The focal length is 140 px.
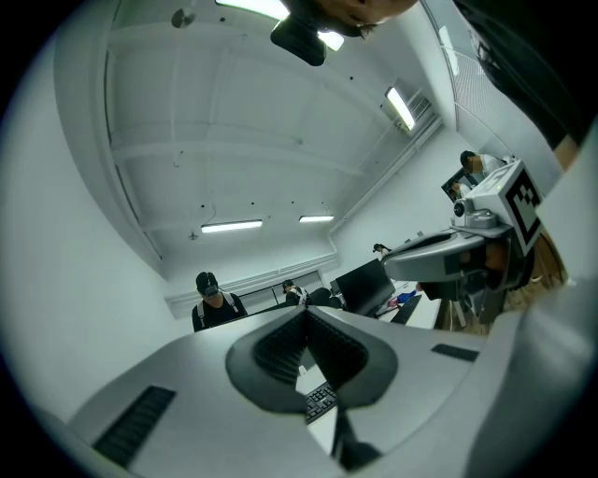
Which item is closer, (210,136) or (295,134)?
(210,136)

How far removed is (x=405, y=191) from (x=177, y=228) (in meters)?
5.478

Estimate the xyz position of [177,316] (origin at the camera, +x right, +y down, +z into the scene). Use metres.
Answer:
(-2.844, 1.844, 2.396)

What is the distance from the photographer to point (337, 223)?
4.636 metres

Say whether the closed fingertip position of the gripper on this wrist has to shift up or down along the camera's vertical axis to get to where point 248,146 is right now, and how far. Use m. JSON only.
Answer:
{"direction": "up", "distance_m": 1.445}

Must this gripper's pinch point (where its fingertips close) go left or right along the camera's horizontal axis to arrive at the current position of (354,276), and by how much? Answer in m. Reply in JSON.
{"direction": "right", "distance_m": 0.402}

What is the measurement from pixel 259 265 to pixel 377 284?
3.269m

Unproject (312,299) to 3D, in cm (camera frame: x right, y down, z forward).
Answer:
(16.5, 81.5, 174.5)

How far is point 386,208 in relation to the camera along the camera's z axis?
135.11 inches

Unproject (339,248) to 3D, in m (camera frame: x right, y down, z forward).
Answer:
(1.435, 0.419, 4.952)

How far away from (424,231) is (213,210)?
4794 millimetres

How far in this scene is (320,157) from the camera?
106.39 inches

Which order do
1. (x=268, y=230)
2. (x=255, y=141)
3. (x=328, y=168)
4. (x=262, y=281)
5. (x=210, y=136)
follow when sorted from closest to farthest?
(x=210, y=136) < (x=255, y=141) < (x=328, y=168) < (x=262, y=281) < (x=268, y=230)

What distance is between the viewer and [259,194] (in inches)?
116.87

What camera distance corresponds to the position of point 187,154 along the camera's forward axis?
1.610 m

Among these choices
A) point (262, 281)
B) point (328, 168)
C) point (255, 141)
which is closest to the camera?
point (255, 141)

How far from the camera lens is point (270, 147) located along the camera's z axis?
203.4 centimetres

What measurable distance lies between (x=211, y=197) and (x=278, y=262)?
98.37 inches

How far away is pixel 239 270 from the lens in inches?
137.35

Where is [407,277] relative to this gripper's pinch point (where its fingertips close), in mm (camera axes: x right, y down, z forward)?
(101, -12, 8)

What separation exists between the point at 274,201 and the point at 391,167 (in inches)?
116.10

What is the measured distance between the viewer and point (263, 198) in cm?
311.4

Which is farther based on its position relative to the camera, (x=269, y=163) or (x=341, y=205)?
(x=341, y=205)

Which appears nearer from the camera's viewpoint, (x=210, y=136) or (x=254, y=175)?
(x=210, y=136)

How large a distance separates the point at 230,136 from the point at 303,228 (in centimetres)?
349.0

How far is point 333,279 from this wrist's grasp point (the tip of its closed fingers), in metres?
5.084

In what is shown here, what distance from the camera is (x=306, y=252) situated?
4621 mm
